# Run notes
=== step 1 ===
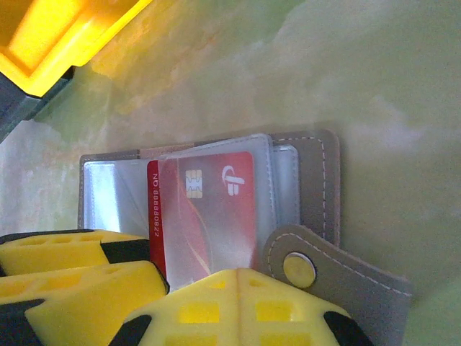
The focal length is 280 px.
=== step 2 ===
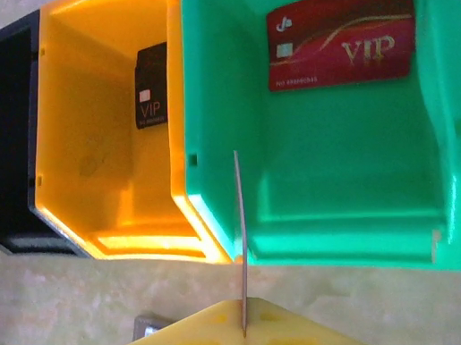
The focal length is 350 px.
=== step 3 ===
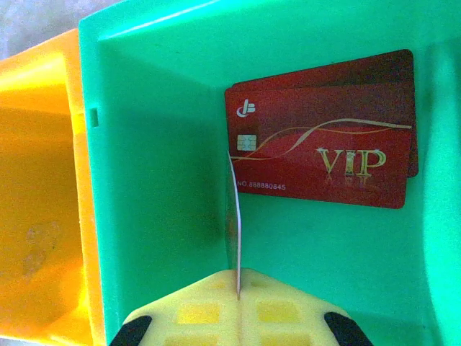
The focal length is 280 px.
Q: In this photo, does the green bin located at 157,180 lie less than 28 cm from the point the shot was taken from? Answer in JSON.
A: {"estimate": true}
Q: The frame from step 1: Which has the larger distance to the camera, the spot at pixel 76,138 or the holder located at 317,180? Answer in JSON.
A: {"estimate": "spot at pixel 76,138"}
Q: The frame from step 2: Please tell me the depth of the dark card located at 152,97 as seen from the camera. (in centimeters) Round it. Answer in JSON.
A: {"estimate_cm": 28}
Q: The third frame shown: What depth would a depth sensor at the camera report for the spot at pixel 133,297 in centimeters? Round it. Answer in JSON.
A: {"estimate_cm": 10}
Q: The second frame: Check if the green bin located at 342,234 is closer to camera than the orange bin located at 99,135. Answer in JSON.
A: {"estimate": true}
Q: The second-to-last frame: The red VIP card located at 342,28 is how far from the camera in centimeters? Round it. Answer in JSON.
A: {"estimate_cm": 21}
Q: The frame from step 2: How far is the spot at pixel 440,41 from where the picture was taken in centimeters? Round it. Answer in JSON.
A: {"estimate_cm": 13}
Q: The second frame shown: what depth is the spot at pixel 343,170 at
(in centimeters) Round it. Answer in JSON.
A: {"estimate_cm": 21}
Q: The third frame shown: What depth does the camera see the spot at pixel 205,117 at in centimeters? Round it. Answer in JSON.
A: {"estimate_cm": 15}
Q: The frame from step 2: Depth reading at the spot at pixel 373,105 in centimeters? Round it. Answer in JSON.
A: {"estimate_cm": 20}
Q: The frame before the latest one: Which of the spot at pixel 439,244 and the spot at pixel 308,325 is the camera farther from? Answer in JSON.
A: {"estimate": "spot at pixel 439,244"}
